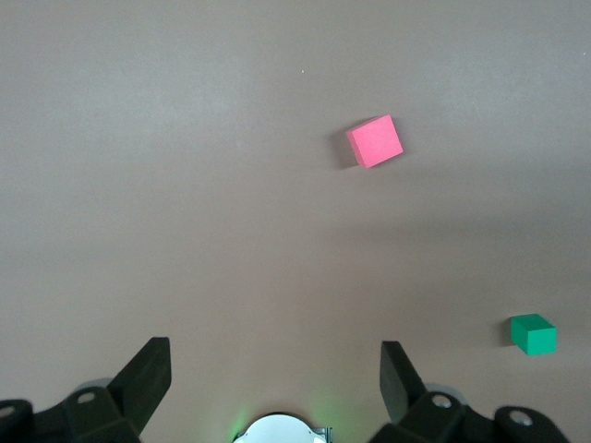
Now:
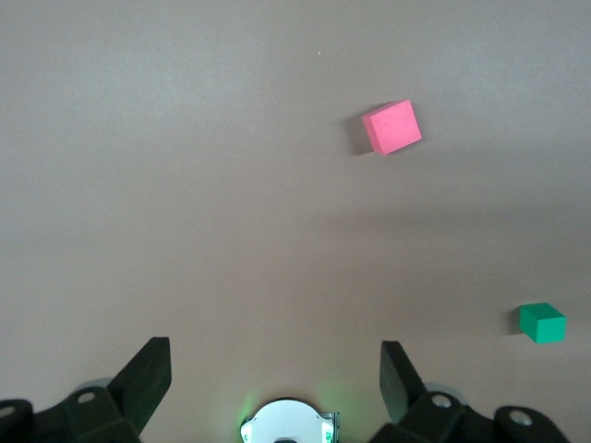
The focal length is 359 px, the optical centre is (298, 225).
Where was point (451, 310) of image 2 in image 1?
[441, 322]
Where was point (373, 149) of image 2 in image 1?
[357, 163]
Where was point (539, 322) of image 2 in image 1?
[530, 333]
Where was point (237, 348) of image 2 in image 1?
[228, 361]
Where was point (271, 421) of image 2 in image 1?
[263, 436]
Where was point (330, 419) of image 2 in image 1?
[322, 434]
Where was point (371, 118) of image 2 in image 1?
[354, 133]
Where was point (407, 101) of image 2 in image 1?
[388, 116]
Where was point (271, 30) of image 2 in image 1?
[256, 51]
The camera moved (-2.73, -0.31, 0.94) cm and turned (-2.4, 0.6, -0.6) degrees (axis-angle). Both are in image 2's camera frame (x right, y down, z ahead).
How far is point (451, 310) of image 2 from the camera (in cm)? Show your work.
Same point in image 1: (441, 322)
Lens distortion: small
Corrected for the turn = (441, 322) rotated by (2.4, -0.6, 0.6) degrees = (434, 307)
Shift in x = 434 - 451 = -17 px
Pixels from centre = 434 - 298 = 136 px
Depth = (focal length * move right - pixels from centre * move ahead) / shift = (359 * (-2.73) - 136 * 0.94) / (-17) = (-980.07 - 127.84) / (-17) = -1107.91 / (-17) = 65.2 cm
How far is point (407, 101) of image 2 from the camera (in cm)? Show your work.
Same point in image 1: (388, 116)
Lens distortion: small
Corrected for the turn = (388, 116) rotated by (2.4, -0.6, 0.6) degrees = (386, 101)
Shift in x = 386 - 407 = -21 px
Pixels from centre = 386 - 298 = 88 px
Depth = (focal length * move right - pixels from centre * move ahead) / shift = (359 * (-2.73) - 88 * 0.94) / (-21) = (-980.07 - 82.72) / (-21) = -1062.79 / (-21) = 50.6 cm
